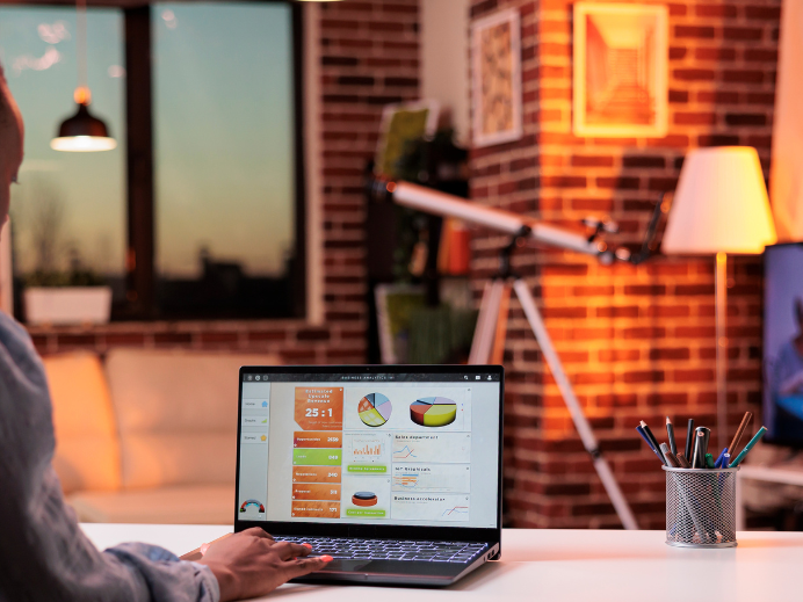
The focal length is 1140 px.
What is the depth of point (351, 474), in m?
1.48
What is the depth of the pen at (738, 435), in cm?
153.5
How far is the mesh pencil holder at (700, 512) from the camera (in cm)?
148.8
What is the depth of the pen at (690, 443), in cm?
150.2
